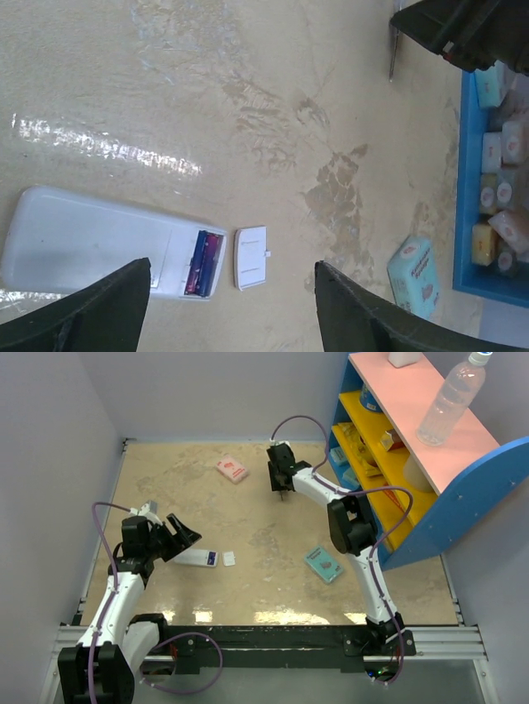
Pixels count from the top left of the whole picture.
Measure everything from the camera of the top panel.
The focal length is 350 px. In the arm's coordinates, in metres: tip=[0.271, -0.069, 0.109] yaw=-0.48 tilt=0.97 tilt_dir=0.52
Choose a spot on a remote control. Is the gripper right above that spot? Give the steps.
Remote control: at (94, 251)
Spot straight below the gripper: (152, 241)
Gap right in the picture ≈ -0.033 m
Gap up in the picture ≈ -0.003 m
Picture right, in the arm's axes = (cos(yaw), sin(yaw)) = (cos(-0.48), sin(-0.48)) = (0.887, -0.462)
Picture up, in the arm's axes = (-sin(yaw), cos(yaw)) = (0.462, 0.887)
Move = gap right × picture right + gap up × picture up = -0.033 × (0.887, -0.462) + (-0.003) × (0.462, 0.887) = (-0.031, 0.013) m
Target = tip + move = (0.271, -0.069) + (-0.031, 0.013) = (0.240, -0.056) m
Distance to move = √((-0.031)² + 0.013²) = 0.034 m
Lined up (within 0.02 m)? 0.034 ≥ 0.02, so no
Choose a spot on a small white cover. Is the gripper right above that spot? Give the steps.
Small white cover: at (250, 256)
Spot straight below the gripper: (152, 241)
Gap right in the picture ≈ 0.093 m
Gap up in the picture ≈ -0.025 m
Picture right, in the arm's axes = (cos(yaw), sin(yaw)) = (cos(-0.48), sin(-0.48)) = (0.887, -0.462)
Picture up, in the arm's axes = (-sin(yaw), cos(yaw)) = (0.462, 0.887)
Move = gap right × picture right + gap up × picture up = 0.093 × (0.887, -0.462) + (-0.025) × (0.462, 0.887) = (0.071, -0.065) m
Target = tip + move = (0.271, -0.069) + (0.071, -0.065) = (0.342, -0.134) m
Distance to move = √(0.071² + (-0.065)²) = 0.096 m
Lined up (within 0.02 m)? 0.096 ≥ 0.02, so no
